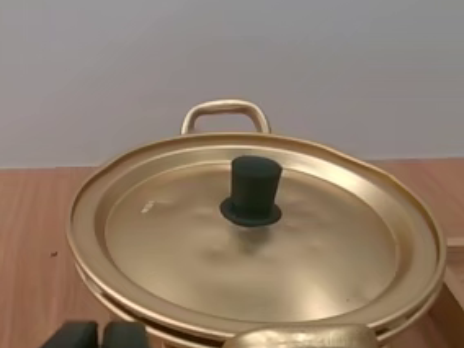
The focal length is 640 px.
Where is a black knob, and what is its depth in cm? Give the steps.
Pixel: (249, 208)
Edges: (250, 226), (252, 156)
Size in pixels = √((252 - 250)² + (226 - 156)²) = 70 px
Actual size ≈ 3.2 cm
Depth = focal length · actual size / size in pixels = 640 · 3.2 / 70 = 29.3 cm
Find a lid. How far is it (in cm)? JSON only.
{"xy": [213, 234], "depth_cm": 28.1}
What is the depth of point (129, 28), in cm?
45.1
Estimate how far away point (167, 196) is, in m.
0.316
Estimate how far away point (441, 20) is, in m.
0.460
